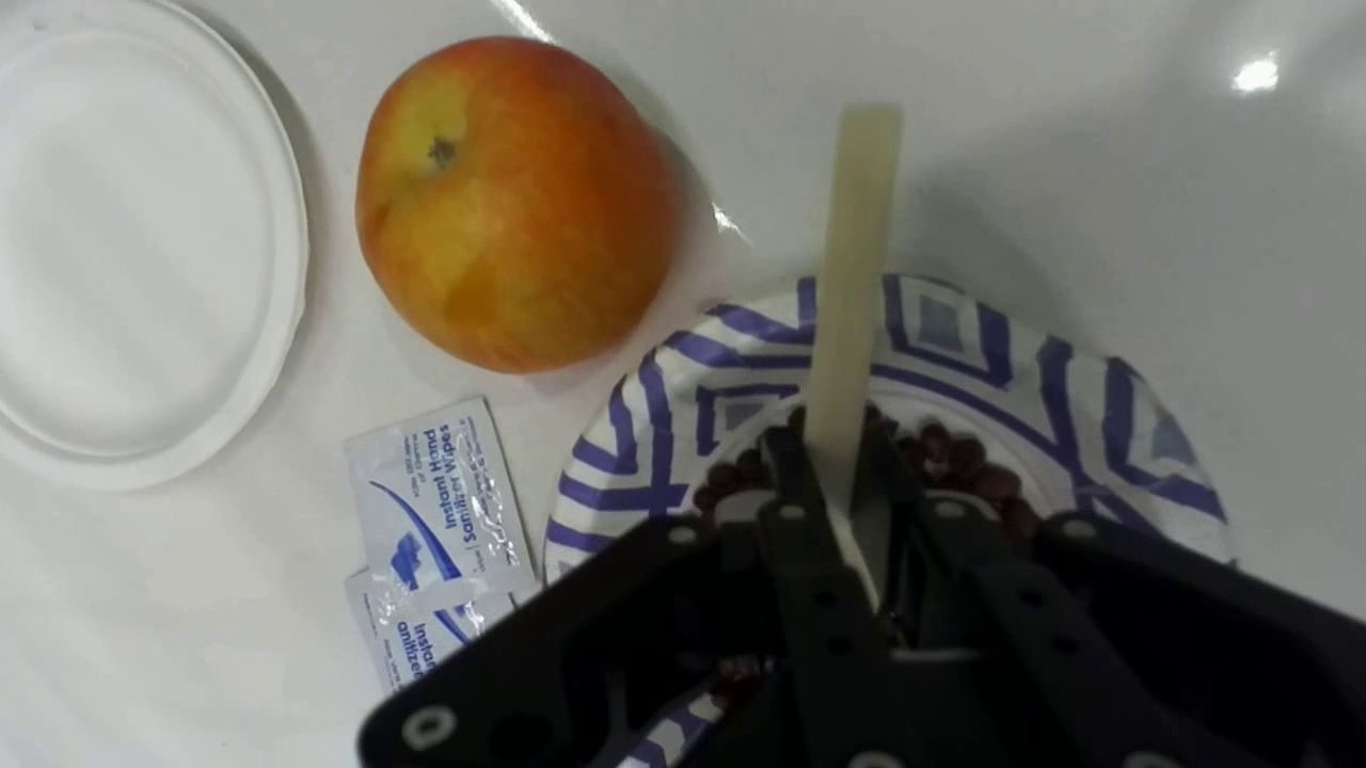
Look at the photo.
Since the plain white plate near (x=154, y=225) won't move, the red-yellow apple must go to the left in the image to meet it.
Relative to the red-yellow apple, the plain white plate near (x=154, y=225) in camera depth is farther.
